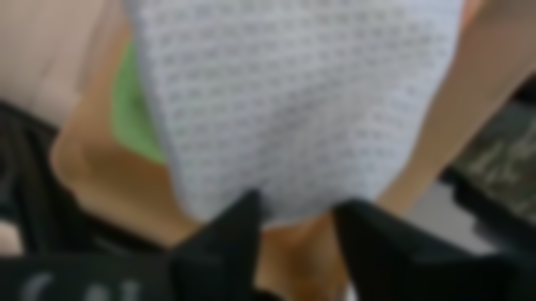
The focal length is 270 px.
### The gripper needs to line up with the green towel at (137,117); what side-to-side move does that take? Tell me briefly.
0.085 meters to the left, roughly.

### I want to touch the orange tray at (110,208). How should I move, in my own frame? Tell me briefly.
Move the gripper 0.101 meters to the left, 0.026 meters down and 0.036 meters forward.

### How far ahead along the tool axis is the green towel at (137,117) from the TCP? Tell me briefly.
0.053 meters along the approach axis.

